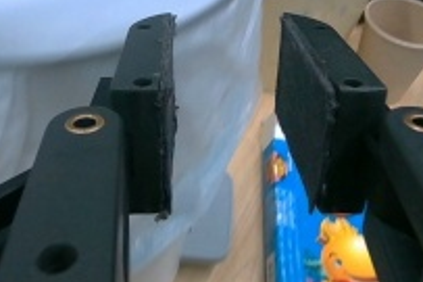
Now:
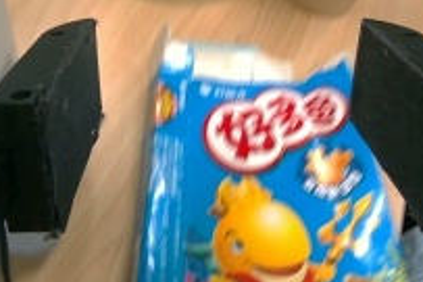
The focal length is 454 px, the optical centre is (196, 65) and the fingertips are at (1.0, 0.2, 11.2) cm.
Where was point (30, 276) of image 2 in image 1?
[199, 280]
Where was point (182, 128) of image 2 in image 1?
[293, 183]
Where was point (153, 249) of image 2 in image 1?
[283, 261]
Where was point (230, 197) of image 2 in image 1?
[329, 231]
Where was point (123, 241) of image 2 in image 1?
[257, 258]
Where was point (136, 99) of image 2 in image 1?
[252, 165]
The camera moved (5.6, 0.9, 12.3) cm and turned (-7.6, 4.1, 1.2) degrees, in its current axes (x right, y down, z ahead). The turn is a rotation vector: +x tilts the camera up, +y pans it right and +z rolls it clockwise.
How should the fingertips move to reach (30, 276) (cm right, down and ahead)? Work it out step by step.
Same point in image 1: (199, 280)
Lens distortion: small
Without the rotation = (199, 280) rotated by (7.6, -4.1, -1.2) degrees = (171, 211)
Disparity in x = 171 − 30 = 141 px
Pixels from centre = 171 − 196 = -25 px
Depth = (focal length × move right − pixels from centre × move ahead) ÷ disparity = (454 × 5.6 − (-25) × 12.3) ÷ 141 = (2542.4 − (-307.5)) ÷ 141 = 2849.9 ÷ 141 = 20.2 cm
Right of the camera ≈ -7.5 cm
Down from the camera ≈ 9.5 cm
Offset = (right, down, depth) − fingertips = (-7.5, 9.5, 20.2) − (1.0, 0.2, 11.2) = (-8.5, 9.3, 9.0) cm
Would the fingertips close on that exact spot? no
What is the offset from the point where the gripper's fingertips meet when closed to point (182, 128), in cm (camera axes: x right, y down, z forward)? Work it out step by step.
Same point in image 1: (293, 183)
Lens distortion: small
Without the rotation = (293, 183) rotated by (7.6, -4.1, -1.2) degrees = (259, 118)
Disparity in x = 259 − 182 = 77 px
Pixels from centre = 259 − 196 = 63 px
Depth = (focal length × move right − pixels from centre × move ahead) ÷ disparity = (454 × 5.6 − 63 × 12.3) ÷ 77 = (2542.4 − 774.9) ÷ 77 = 1767.5 ÷ 77 = 23.0 cm
Right of the camera = (x − centre x) × depth ÷ focal length = (182 − 196) × 23.0 ÷ 454 = -0.7 cm
Down from the camera = (y − centre y) × depth ÷ focal length = (128 − 65) × 23.0 ÷ 454 = 3.2 cm
Offset = (right, down, depth) − fingertips = (-0.7, 3.2, 23.0) − (1.0, 0.2, 11.2) = (-1.7, 3.0, 11.8) cm
Would the fingertips close on that exact spot? no
